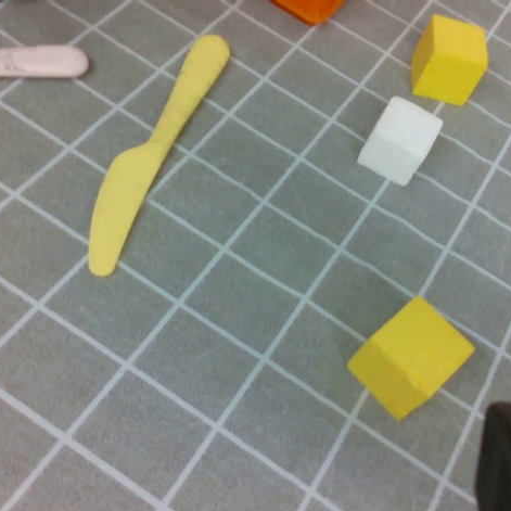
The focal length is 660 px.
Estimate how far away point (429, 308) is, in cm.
29.4
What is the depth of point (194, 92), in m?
0.371
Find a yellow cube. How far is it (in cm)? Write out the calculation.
Location: (410, 357)
Opposite edges: (373, 394), (446, 321)
Apparent span = √((446 - 373)² + (394 - 321)²) = 103 px
True span ≈ 4.7 cm
Distance = focal length · true span / apparent span = 660 · 4.7 / 103 = 30.1 cm
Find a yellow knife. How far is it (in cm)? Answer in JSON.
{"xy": [156, 151], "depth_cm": 34.5}
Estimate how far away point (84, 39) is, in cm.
37.9
